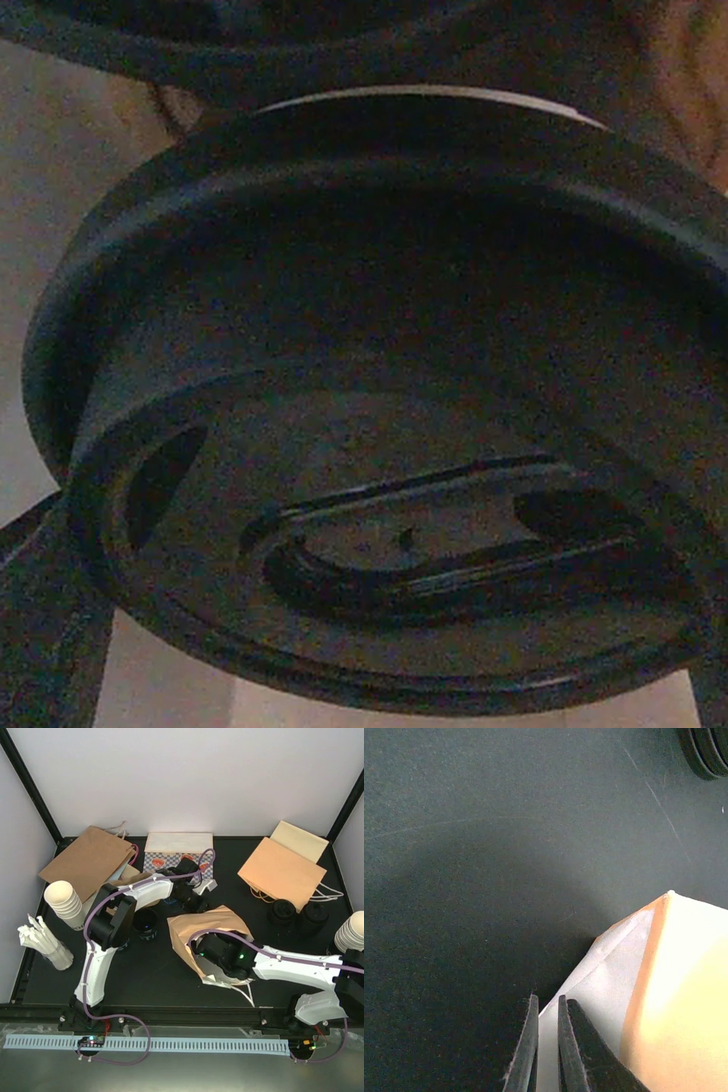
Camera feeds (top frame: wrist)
Prompt: How far am I from the takeout coffee seen at 418,429, measured at the fingertips?
Response: The separation between the fingertips and the takeout coffee seen at 418,429 measures 0.9 in.

